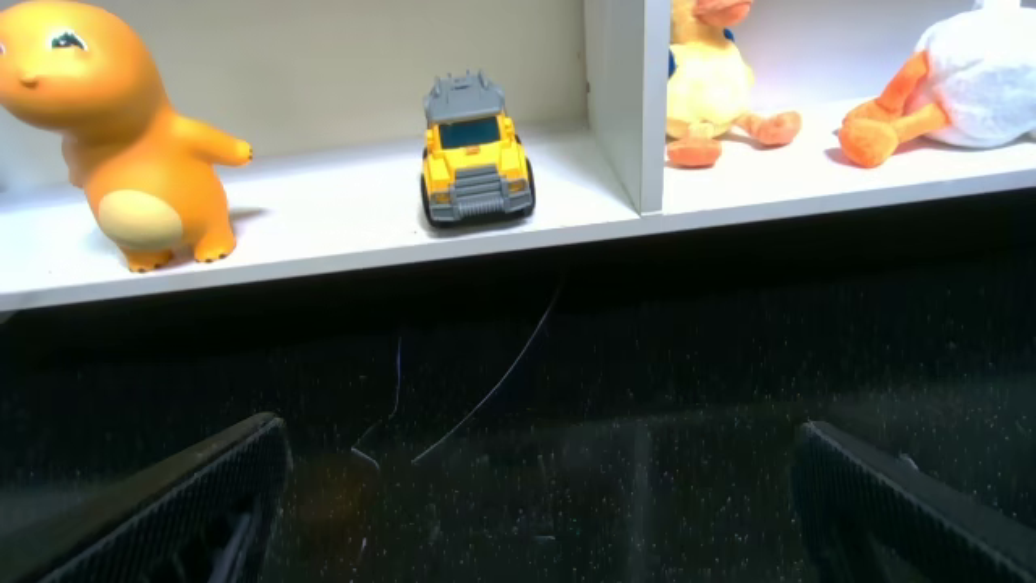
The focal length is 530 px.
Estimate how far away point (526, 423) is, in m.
0.308
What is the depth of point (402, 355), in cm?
37.4
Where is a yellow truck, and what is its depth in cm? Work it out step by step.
Position in the image: (476, 169)
Edge pixels: (422, 154), (520, 142)
Size in pixels = √((520 - 422)² + (154 - 142)²) = 99 px
Real size ≈ 5.5 cm
Distance from the camera = focal length × real size / size in pixels = 530 × 5.5 / 99 = 29.4 cm
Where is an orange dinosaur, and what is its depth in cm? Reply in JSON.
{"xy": [81, 80], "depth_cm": 24.3}
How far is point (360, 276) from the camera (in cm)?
47.0
